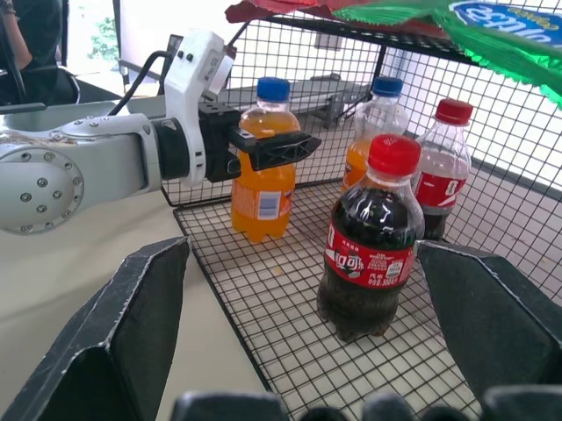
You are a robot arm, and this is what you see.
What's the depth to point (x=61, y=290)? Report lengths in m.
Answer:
~0.287 meters
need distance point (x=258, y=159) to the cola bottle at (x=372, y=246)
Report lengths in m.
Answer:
~0.113 meters
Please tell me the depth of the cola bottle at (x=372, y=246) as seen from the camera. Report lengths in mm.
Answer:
~225 millimeters
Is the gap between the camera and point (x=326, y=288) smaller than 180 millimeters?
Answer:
no
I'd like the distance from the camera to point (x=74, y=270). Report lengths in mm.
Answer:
~308 millimeters
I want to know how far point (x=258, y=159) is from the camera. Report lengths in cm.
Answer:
~27.6 centimeters
